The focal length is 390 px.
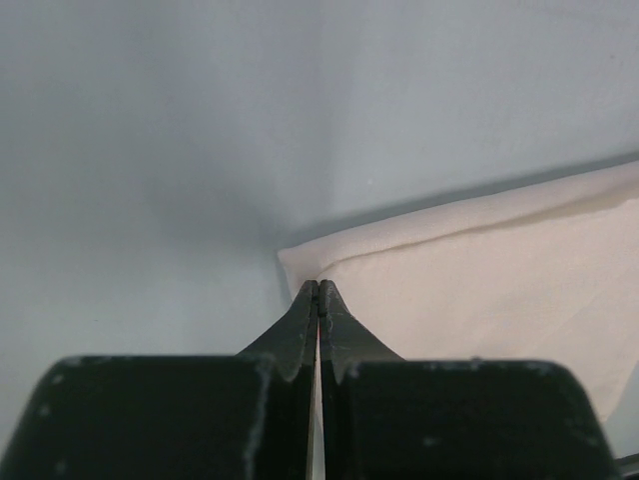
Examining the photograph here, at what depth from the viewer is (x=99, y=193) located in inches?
5.13

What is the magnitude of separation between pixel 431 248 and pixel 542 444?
150 millimetres

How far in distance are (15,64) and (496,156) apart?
170 millimetres

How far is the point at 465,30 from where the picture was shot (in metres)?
0.135

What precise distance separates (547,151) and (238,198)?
0.445ft

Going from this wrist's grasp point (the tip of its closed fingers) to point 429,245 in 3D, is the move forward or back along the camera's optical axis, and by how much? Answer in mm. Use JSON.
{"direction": "forward", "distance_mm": 25}

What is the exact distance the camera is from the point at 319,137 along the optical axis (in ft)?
0.462

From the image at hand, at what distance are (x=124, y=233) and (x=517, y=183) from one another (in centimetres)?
16.6

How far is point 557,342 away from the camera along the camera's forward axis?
0.247m

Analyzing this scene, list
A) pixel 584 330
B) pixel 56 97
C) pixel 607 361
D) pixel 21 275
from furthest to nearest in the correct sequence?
1. pixel 607 361
2. pixel 584 330
3. pixel 21 275
4. pixel 56 97

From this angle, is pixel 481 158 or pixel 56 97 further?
pixel 481 158

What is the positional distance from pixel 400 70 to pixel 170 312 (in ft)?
0.428

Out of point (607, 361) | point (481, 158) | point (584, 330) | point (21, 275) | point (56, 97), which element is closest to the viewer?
point (56, 97)

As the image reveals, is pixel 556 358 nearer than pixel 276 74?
No

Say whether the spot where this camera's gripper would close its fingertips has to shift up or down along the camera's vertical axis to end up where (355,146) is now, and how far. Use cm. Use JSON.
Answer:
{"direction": "up", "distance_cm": 5.4}

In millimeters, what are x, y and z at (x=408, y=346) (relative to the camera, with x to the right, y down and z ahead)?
(46, 55, 207)

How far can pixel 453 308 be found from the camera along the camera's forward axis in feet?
0.662

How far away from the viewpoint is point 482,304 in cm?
20.6

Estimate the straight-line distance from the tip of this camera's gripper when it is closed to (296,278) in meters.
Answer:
0.021

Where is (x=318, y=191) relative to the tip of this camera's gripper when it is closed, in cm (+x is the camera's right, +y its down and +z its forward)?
(0.0, -3.8, 0.2)

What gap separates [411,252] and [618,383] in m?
0.254

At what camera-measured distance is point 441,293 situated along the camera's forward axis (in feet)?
0.635

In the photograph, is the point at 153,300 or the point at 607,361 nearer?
the point at 153,300

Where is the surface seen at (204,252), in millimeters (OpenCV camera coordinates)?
(-46, 4, 152)

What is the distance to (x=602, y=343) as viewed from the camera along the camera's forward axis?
0.265 metres

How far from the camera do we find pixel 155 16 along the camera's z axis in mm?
109

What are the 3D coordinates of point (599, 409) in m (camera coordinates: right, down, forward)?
(0.228, 0.137, 0.318)
